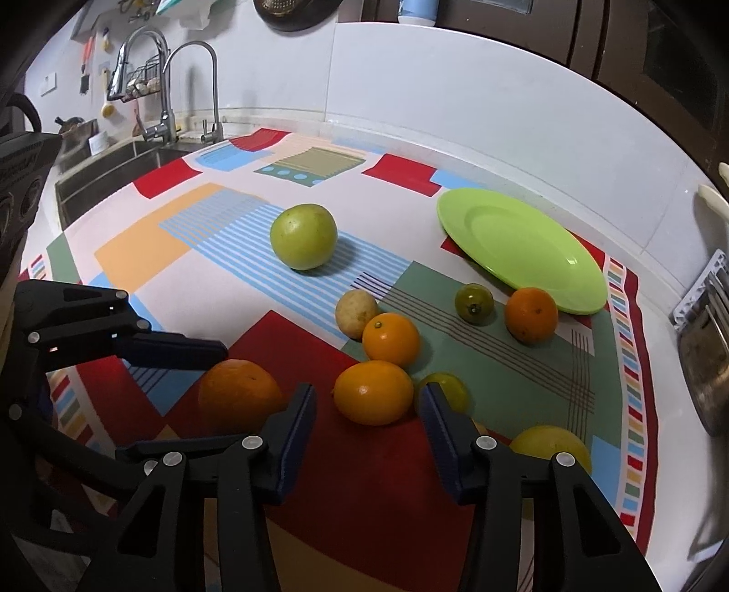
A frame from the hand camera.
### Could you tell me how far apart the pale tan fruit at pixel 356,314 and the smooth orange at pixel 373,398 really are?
5.3 cm

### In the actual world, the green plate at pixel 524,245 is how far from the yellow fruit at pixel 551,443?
24.9 cm

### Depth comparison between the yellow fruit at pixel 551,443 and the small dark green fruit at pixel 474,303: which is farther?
the small dark green fruit

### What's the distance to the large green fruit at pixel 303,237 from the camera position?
17.8 cm

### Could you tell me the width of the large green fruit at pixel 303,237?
4.9 cm

